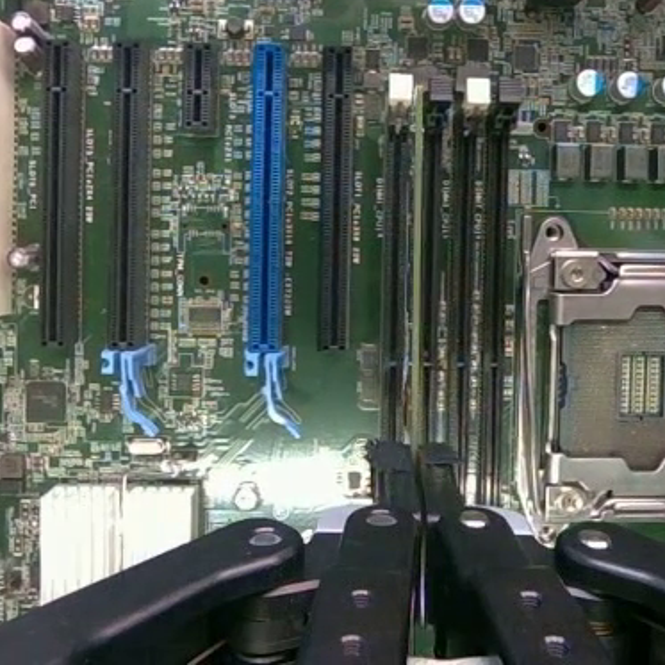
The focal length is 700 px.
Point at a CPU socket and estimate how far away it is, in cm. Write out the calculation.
Position in the image: (640, 393)
Opposite edges: (644, 519), (650, 252)
Span in the image = √((650 - 644)² + (519 - 252)²) = 267 px
Physical span ≈ 8.3 cm
Depth = focal length × physical span / span in the image = 700 × 8.3 / 267 = 21.8 cm
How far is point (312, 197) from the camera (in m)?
0.216
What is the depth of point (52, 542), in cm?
20.4
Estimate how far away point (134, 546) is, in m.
0.206
